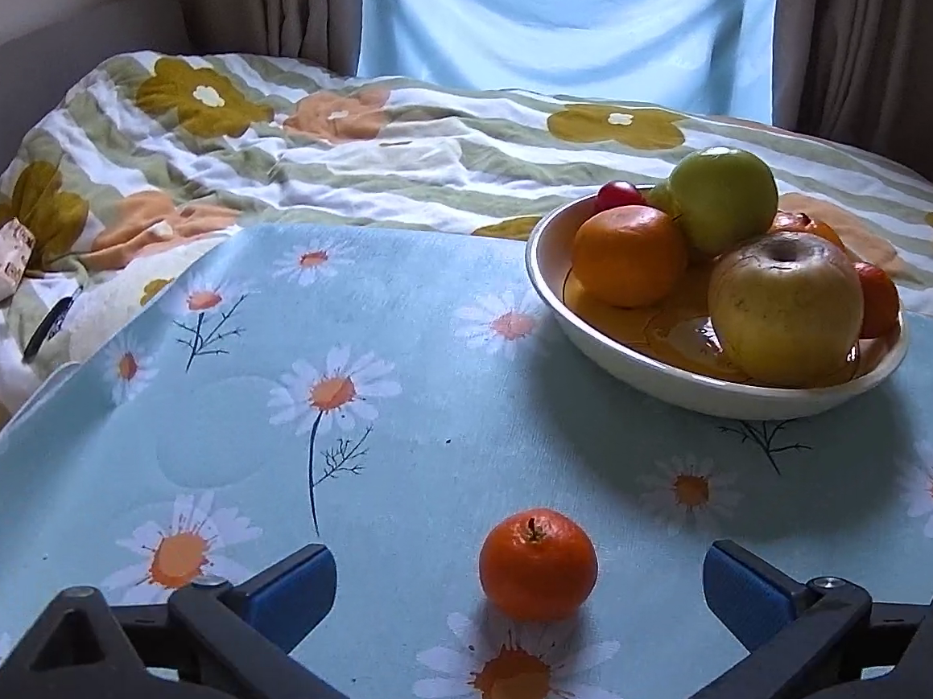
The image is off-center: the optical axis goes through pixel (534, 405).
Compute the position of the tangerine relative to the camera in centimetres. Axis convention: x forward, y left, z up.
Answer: (17.4, -0.6, -4.5)
